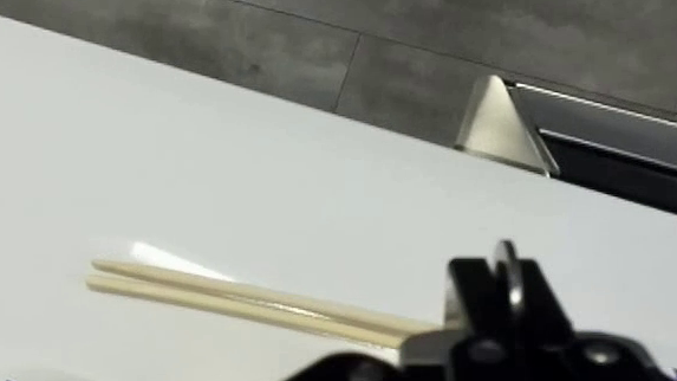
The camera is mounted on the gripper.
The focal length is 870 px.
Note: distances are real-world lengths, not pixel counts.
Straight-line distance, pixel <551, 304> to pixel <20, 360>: 29.4 centimetres.
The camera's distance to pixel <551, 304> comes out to 14.7 centimetres.
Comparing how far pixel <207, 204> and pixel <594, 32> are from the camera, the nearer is pixel <207, 204>.
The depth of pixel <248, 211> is 34.9 centimetres.
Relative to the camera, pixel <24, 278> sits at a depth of 38.3 centimetres.
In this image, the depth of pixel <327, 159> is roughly 34.1 centimetres.
